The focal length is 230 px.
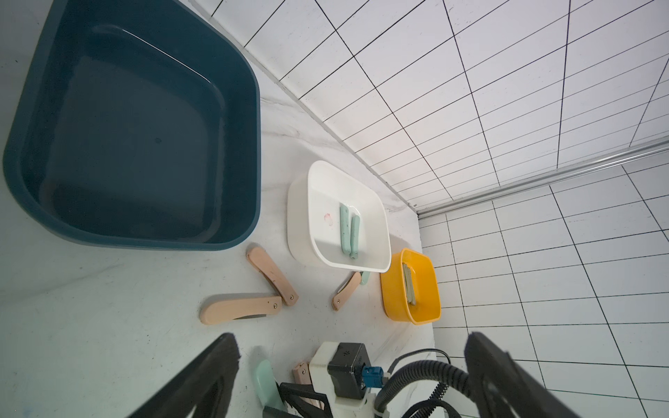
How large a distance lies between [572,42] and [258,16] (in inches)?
21.87

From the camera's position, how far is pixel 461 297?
0.825m

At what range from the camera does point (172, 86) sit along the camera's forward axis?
281 millimetres

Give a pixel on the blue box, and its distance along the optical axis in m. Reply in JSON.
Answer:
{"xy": [250, 145], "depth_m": 0.291}

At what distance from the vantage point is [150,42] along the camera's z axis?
26.8 cm

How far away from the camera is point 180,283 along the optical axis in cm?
23.9

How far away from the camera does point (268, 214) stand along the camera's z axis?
1.154 ft

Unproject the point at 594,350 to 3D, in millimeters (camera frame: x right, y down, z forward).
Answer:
(629, 334, 593)

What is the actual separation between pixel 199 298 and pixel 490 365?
0.270 meters

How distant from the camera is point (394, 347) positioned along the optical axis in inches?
21.57

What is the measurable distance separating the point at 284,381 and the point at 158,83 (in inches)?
14.60

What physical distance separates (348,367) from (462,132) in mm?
600

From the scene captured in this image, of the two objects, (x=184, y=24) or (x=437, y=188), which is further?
(x=437, y=188)

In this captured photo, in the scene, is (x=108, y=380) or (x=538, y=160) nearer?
(x=108, y=380)

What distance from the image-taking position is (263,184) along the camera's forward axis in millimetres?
358

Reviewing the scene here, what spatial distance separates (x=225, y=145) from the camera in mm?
313

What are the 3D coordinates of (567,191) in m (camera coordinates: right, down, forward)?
(0.696, -0.054, 0.741)

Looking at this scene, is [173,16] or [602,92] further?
[602,92]
